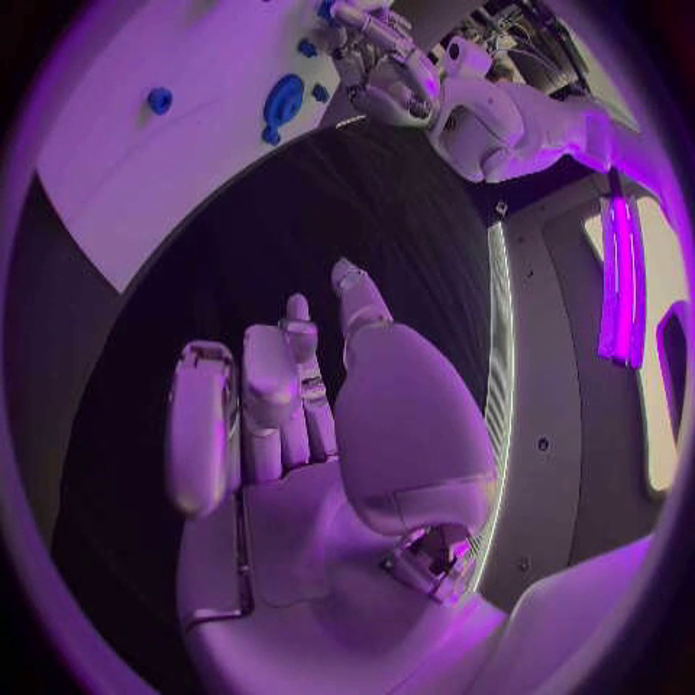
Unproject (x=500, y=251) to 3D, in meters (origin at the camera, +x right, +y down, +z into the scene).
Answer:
(2.042, -1.009, 1.917)

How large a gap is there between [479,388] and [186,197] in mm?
1645

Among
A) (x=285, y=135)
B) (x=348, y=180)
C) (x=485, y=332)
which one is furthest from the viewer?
(x=485, y=332)

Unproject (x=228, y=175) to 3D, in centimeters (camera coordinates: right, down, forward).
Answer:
(-14.7, -17.8, 18.7)

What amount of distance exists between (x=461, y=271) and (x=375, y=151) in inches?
36.58

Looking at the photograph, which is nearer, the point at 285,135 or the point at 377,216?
the point at 285,135

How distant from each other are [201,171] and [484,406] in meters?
1.729

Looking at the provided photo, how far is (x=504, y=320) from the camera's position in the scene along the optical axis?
154.5 cm

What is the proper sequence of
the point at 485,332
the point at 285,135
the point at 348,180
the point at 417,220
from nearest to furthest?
the point at 285,135
the point at 348,180
the point at 417,220
the point at 485,332

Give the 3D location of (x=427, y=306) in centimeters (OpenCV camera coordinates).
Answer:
(45.6, -18.1, 97.5)

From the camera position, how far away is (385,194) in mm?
932

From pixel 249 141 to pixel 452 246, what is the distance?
1.523m

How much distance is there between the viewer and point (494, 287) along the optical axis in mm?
1654

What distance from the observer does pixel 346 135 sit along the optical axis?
86.0cm

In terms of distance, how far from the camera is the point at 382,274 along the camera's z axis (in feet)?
2.706

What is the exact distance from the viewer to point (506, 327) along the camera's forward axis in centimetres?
151.9

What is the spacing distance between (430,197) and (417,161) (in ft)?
1.053

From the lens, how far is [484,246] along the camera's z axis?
1.827m

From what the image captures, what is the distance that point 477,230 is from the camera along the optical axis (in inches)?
69.73

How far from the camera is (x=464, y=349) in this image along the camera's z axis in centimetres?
114.7

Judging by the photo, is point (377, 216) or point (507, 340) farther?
point (507, 340)

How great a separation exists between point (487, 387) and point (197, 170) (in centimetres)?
179.5

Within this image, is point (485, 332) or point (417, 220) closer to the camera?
point (417, 220)
